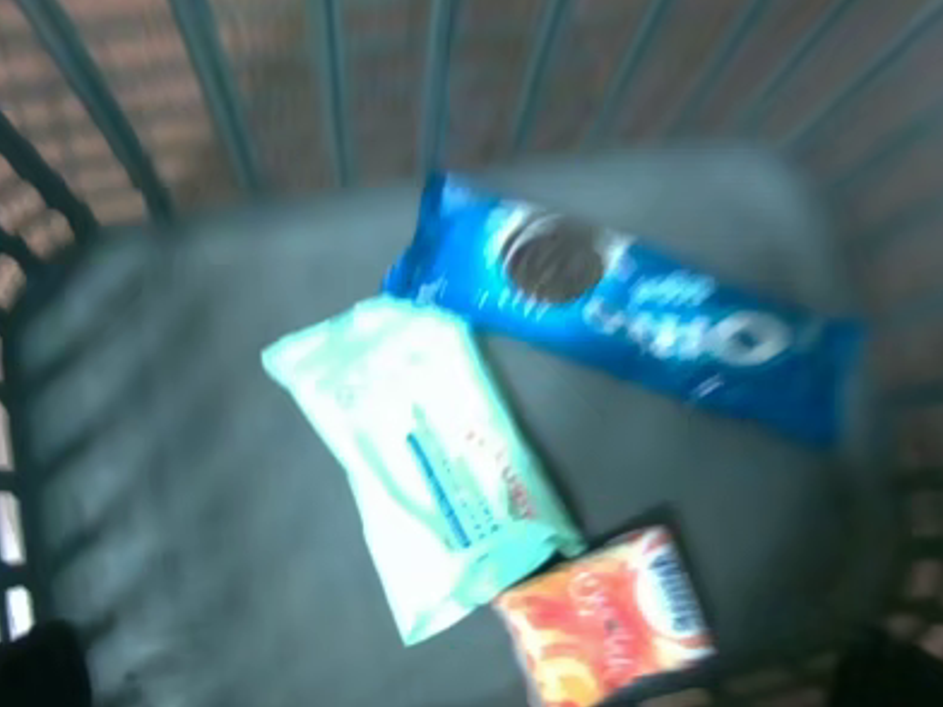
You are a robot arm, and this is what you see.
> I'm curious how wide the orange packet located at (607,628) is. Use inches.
2.0
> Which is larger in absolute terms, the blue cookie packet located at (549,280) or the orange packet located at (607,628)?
blue cookie packet
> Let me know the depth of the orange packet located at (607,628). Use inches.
11.7
